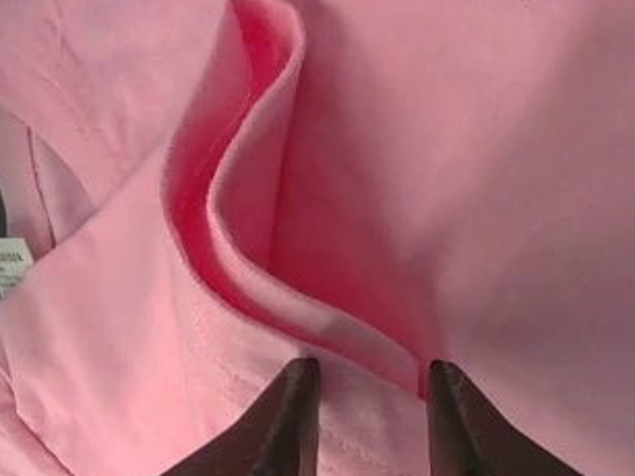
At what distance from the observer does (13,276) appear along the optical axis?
258mm

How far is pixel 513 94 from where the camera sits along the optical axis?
0.441ft

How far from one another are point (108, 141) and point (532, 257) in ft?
0.385

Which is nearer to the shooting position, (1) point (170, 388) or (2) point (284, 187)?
(2) point (284, 187)

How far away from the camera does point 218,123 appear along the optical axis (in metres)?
0.164

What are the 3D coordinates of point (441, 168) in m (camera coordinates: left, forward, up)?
(-0.023, 0.148, 0.013)

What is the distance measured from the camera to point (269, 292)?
0.151 metres

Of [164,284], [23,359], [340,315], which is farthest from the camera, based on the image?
[23,359]

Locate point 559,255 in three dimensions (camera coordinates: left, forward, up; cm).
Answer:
(-4.2, 13.7, -0.3)

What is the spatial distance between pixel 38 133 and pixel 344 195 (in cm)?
10.3

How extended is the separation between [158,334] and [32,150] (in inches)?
2.56

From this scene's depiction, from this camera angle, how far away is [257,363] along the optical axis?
0.515 ft

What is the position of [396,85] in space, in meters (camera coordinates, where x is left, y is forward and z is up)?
(-0.015, 0.150, 0.028)

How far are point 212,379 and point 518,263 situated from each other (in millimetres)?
69

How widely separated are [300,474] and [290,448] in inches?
0.58

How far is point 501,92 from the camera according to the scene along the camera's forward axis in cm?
13.6

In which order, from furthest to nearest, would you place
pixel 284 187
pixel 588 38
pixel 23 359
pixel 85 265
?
1. pixel 23 359
2. pixel 85 265
3. pixel 284 187
4. pixel 588 38

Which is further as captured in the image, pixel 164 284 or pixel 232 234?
pixel 164 284

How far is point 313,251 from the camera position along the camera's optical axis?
6.84 inches

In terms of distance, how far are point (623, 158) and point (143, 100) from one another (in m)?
0.118

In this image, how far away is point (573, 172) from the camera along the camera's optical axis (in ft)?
0.431

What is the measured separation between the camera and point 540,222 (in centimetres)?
13.8

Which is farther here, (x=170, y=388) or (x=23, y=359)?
(x=23, y=359)
